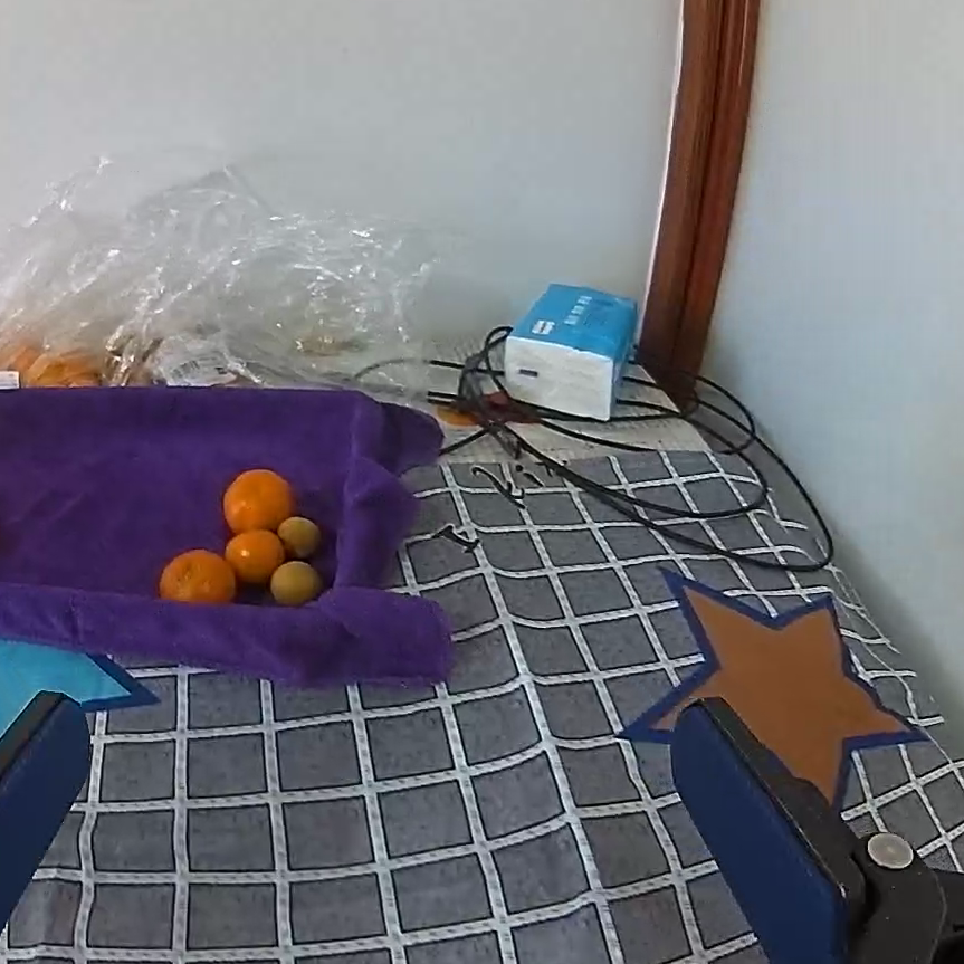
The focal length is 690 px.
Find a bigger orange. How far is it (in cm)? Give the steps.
Pixel: (258, 500)
Edge pixels: (223, 503), (292, 497)
Span in pixels = √((292 - 223)² + (503 - 497)²) = 69 px
True span ≈ 4.0 cm
Depth = focal length × true span / span in pixels = 690 × 4.0 / 69 = 40.0 cm
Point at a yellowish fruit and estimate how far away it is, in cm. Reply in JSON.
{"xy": [296, 581], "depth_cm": 35.6}
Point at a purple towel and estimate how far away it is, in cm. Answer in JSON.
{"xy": [97, 480], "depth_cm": 44.7}
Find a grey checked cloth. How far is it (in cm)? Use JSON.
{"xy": [364, 939], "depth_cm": 23.1}
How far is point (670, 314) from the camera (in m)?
0.635
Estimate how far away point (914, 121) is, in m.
0.309
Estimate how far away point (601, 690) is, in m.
0.324
